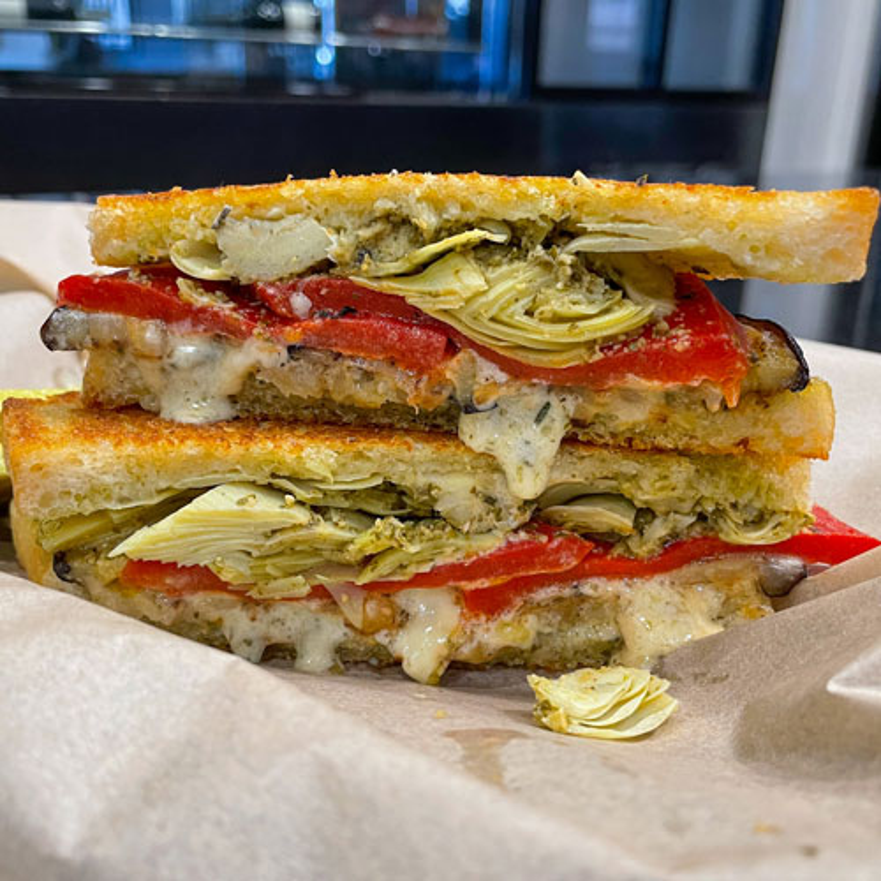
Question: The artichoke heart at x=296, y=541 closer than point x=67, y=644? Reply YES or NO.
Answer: NO

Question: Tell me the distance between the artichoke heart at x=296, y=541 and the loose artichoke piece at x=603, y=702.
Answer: Roughly 0.059 m.

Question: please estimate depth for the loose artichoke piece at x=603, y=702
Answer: Approximately 0.255 m.

